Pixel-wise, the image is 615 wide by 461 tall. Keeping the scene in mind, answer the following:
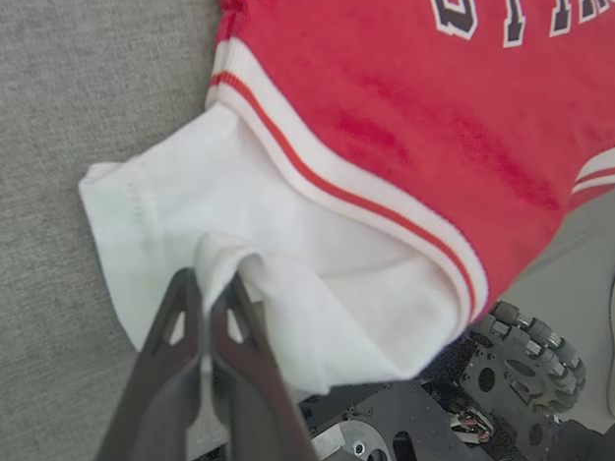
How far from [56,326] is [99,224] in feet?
0.11

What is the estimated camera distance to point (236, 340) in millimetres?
81

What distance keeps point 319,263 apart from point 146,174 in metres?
0.06

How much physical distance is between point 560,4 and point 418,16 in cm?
9.3

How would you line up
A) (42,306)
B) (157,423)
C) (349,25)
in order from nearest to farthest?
1. (157,423)
2. (42,306)
3. (349,25)

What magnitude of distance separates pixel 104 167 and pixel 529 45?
0.19 meters

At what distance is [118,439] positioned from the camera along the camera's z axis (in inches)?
2.37

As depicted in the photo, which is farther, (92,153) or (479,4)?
(479,4)

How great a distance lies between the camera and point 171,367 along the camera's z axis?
7.2cm

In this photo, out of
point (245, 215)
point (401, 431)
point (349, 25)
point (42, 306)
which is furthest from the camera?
point (401, 431)

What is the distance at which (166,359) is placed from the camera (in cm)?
7.4

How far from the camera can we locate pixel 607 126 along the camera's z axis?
252 millimetres

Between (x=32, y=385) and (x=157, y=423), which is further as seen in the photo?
(x=32, y=385)

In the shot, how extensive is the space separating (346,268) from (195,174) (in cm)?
5.7

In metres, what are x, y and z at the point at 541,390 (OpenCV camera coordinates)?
(0.238, 0.167, 0.558)

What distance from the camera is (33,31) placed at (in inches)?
4.43

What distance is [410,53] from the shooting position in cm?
18.3

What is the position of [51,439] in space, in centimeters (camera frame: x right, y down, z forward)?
(-7.4, 6.2, 12.6)

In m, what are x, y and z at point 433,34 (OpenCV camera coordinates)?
(0.044, -0.071, 0.191)

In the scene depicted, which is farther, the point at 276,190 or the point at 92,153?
the point at 276,190

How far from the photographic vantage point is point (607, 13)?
26.9cm

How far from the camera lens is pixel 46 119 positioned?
0.12m

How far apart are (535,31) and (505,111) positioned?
49 millimetres
